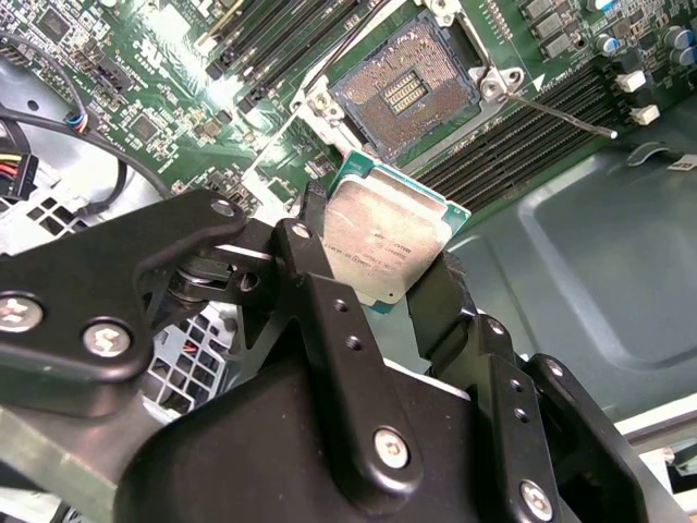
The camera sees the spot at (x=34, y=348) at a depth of 0.06 metres.
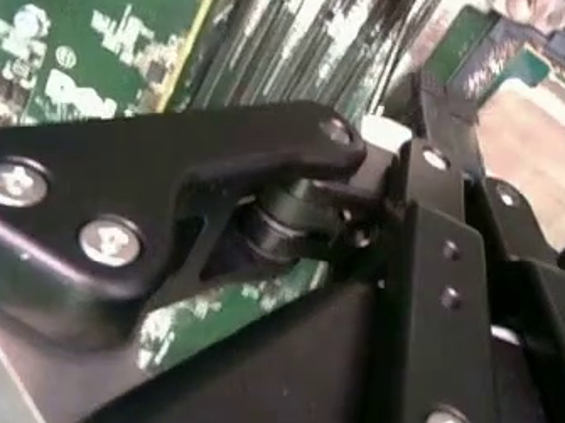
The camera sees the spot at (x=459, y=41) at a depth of 0.14 metres.
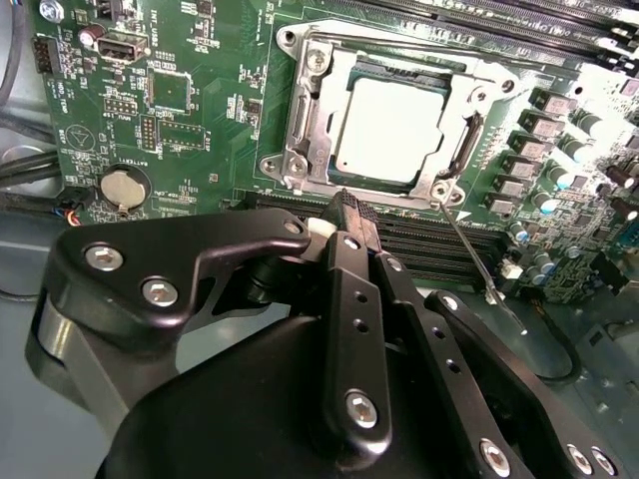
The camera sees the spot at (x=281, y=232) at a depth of 0.11 metres.
